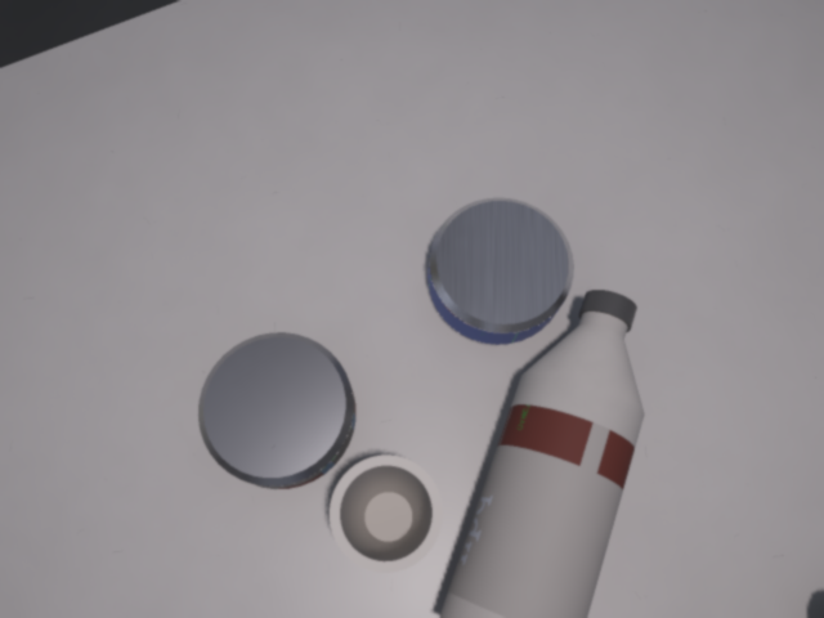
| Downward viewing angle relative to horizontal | 72° |
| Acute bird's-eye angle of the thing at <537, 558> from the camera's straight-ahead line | 18° |
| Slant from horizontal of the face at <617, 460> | 41° |
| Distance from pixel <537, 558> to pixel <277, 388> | 16.2 cm |
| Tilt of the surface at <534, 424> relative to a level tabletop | 41° |
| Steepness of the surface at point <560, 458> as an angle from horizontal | 10° |
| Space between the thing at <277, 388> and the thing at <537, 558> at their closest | 7.8 cm |
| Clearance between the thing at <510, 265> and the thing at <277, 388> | 6.8 cm |
